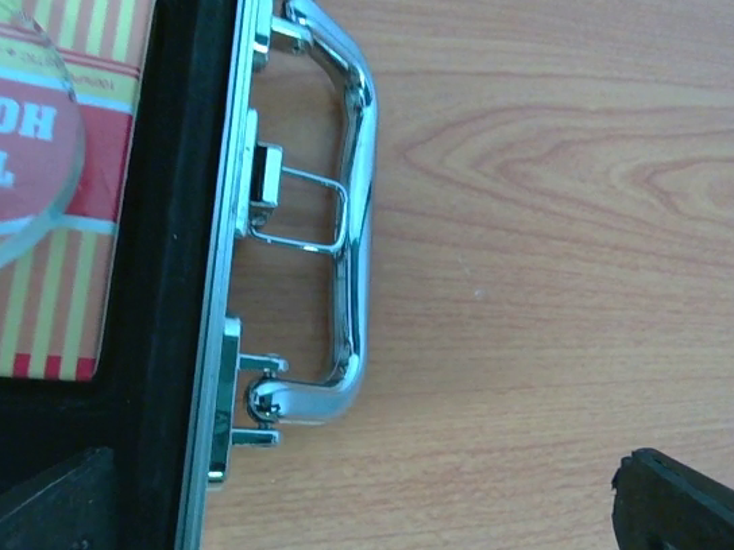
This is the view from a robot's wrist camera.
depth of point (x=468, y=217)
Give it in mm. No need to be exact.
167
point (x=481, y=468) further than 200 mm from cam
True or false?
false
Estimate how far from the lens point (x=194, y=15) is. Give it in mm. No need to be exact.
114
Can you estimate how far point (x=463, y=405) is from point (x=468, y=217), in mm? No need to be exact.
58
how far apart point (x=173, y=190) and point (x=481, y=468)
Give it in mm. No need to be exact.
112
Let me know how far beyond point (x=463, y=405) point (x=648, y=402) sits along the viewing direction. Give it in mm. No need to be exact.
23
